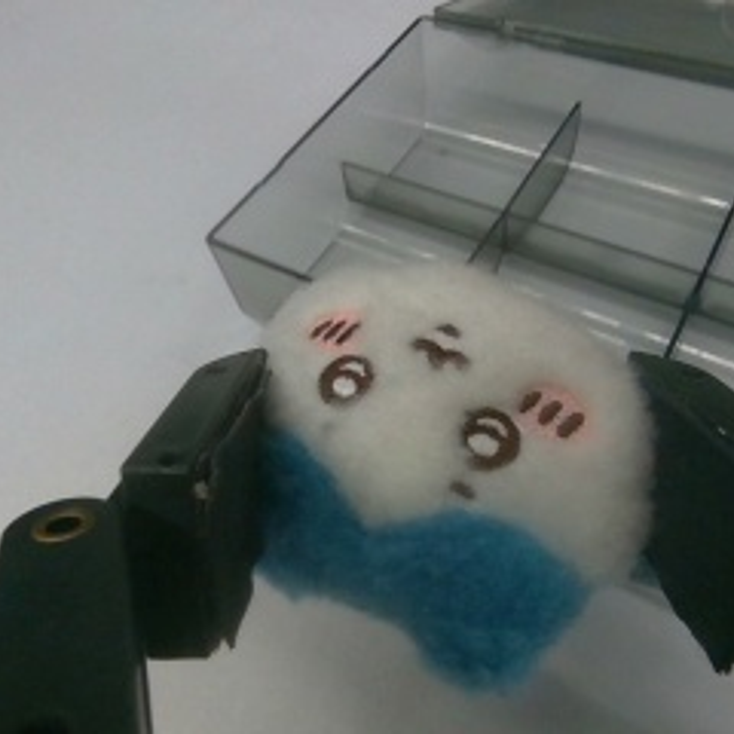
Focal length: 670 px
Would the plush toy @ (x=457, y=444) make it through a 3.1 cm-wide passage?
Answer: no
